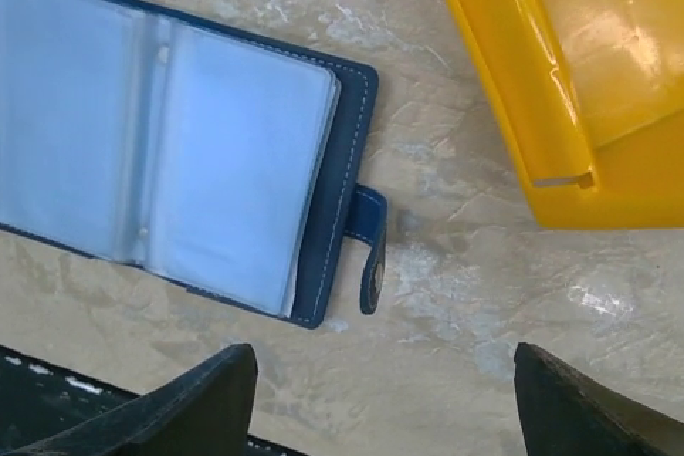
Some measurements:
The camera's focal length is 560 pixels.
[request] Along the gripper's pointing axis, does a displacement of 20 centimetres leave the fingertips short of the plane level with the yellow bin @ (x=656, y=71)? (Y/N)
[reply] N
[request] Assume the gripper stays where it is. Does the card holder @ (x=183, y=147) need to move right to align with it? (Y/N)
[reply] Y
[request] Against the yellow bin @ (x=656, y=71), is the card holder @ (x=183, y=147) positioned right or left in this shot?
[reply] left
[request] Toward the card holder @ (x=183, y=147) in the image: is the yellow bin @ (x=656, y=71) moved up or down?
[reply] down
